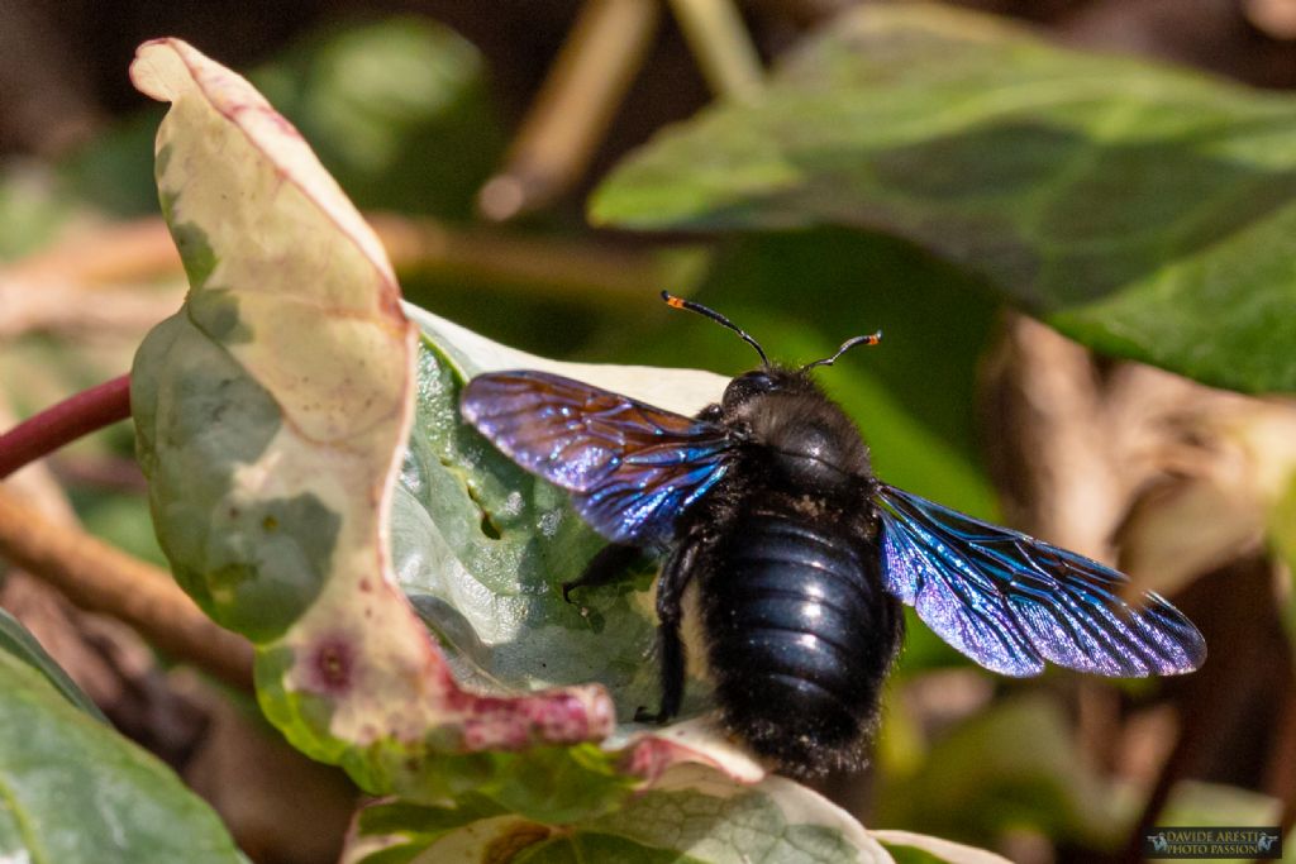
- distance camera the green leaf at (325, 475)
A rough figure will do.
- around 4 inches
